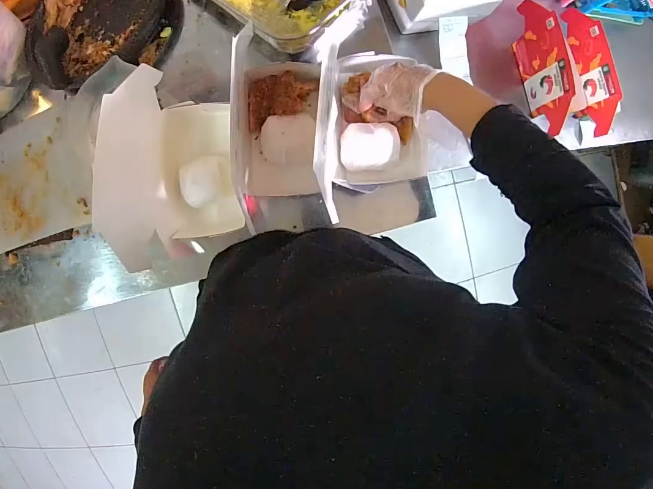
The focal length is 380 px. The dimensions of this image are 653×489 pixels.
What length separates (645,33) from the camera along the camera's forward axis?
2.219ft

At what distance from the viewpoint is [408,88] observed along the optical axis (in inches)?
16.77

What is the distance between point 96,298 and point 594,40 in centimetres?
106.2

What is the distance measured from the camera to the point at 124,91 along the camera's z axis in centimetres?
40.2

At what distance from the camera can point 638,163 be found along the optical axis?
1.238 m

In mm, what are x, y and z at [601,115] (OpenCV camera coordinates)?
(544, -260, 571)

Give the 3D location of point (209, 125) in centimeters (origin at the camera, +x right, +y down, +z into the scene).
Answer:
(-17.4, -17.5, 52.0)

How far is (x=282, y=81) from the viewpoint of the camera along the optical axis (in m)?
0.504

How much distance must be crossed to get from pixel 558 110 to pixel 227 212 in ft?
1.957

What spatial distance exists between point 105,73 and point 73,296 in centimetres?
38.5

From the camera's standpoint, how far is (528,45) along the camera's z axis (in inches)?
23.68

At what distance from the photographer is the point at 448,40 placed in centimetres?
59.8

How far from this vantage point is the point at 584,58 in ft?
1.878

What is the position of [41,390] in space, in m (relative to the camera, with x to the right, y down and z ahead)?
(-1.476, 0.744, 1.416)

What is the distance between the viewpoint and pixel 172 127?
0.508m

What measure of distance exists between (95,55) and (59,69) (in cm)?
7.3
